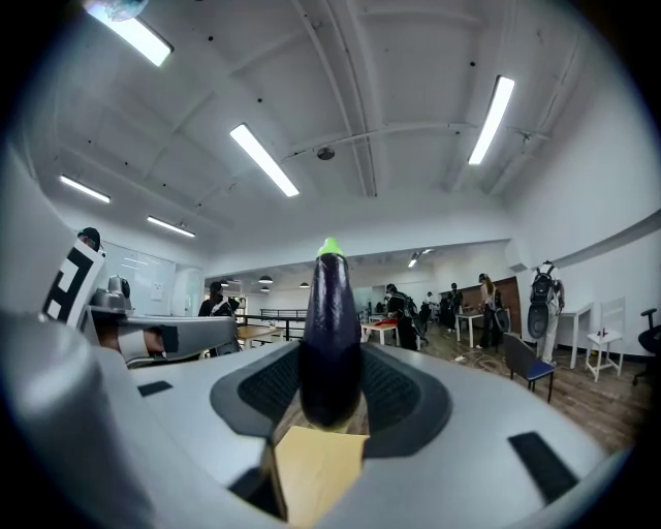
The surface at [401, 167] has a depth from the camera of 2.57 m.
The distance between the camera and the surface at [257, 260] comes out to 3.87 m.
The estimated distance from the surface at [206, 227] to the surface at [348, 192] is 4.71 m.
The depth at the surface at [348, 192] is 3.44 m.
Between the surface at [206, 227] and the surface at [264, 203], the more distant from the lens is the surface at [206, 227].
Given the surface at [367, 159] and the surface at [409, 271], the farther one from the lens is the surface at [409, 271].
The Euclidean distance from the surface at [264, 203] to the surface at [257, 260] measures 1.54 m.
